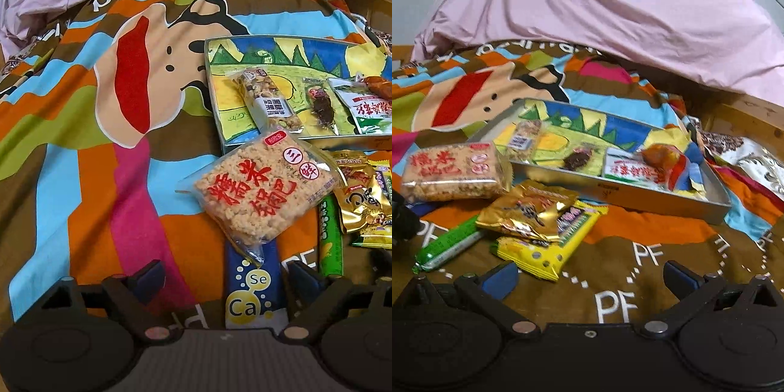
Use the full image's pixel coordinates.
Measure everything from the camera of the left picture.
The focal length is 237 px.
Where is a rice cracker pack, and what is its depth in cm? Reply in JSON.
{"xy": [262, 189], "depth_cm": 16.6}
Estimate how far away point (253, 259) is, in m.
0.154
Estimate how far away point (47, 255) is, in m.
0.119
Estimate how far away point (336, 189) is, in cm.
18.1
